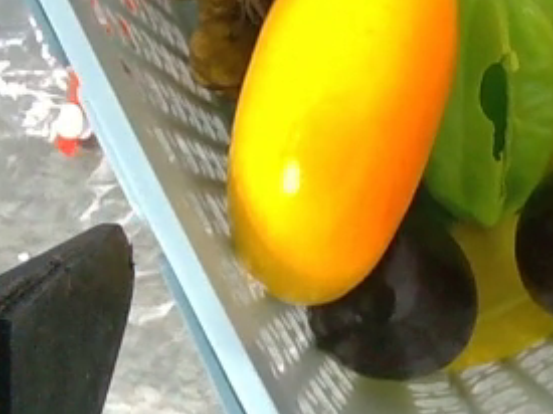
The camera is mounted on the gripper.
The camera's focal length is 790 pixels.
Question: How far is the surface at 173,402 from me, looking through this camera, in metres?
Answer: 0.373 metres

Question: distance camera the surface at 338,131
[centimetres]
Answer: 21.3 centimetres

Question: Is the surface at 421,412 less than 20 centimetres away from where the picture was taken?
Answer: No

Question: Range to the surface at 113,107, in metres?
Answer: 0.209 metres

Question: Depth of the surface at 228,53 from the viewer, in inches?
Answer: 11.7 inches

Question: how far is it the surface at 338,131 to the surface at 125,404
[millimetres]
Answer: 213 millimetres

